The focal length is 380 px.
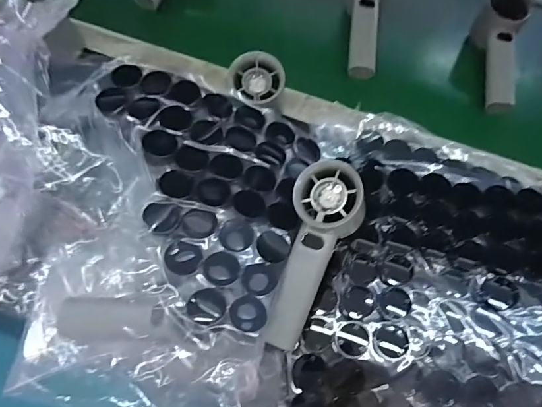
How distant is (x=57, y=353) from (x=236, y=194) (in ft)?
0.687

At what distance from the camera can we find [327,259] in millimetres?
321

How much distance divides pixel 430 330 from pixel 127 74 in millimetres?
374

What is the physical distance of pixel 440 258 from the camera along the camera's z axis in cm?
34.1

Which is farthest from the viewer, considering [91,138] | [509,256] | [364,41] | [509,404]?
[364,41]

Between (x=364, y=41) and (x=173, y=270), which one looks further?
(x=364, y=41)

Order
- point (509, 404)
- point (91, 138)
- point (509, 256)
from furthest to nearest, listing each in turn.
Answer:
point (91, 138) > point (509, 256) > point (509, 404)

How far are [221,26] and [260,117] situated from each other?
28.9 centimetres

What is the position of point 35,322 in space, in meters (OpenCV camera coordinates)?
(-0.206, 0.108, 0.352)

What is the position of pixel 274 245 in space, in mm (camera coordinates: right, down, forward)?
(4, 38, 328)

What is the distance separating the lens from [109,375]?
34.1cm

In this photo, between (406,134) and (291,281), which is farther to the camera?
(406,134)

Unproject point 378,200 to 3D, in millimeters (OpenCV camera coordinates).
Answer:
(107, -1, 372)

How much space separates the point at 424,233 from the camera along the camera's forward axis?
35.3cm

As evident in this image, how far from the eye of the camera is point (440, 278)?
0.333 metres

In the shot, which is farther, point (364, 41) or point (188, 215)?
point (364, 41)

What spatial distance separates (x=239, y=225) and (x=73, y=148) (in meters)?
0.168

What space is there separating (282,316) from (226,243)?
0.252 feet

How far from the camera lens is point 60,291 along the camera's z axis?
0.366 metres

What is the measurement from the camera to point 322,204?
1.062 feet

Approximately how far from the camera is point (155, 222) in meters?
0.323

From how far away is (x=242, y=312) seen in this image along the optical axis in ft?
0.966

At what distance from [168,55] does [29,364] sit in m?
0.369
